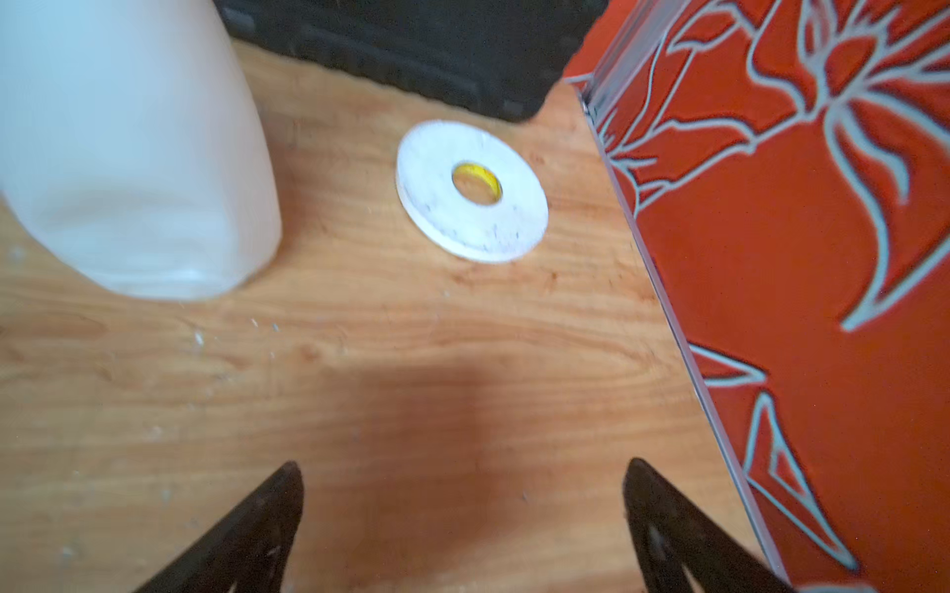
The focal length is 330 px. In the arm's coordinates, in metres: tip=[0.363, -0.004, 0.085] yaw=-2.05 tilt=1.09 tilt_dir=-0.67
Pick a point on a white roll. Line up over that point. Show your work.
White roll: pixel (493, 233)
Spot straight below the gripper: (413, 497)
Error right in the image ≈ 0.039 m
Error up in the image ≈ 0.150 m
Image right, in the arm's axes = (cos(yaw), sin(yaw)) = (cos(-2.05), sin(-2.05)) = (-0.461, -0.887)
Image up, in the arm's axes = (-sin(yaw), cos(yaw)) = (0.887, -0.461)
Move = error right · image right + error up · image up = 0.039 · (-0.461, -0.887) + 0.150 · (0.887, -0.461) = (0.115, -0.104) m
New position = tip + move = (0.363, -0.004) + (0.115, -0.104) = (0.478, -0.108) m
Distance to move = √(0.115² + (-0.104)²) = 0.155 m
Already lined up (within 0.02 m)? 0.155 ≥ 0.02, so no
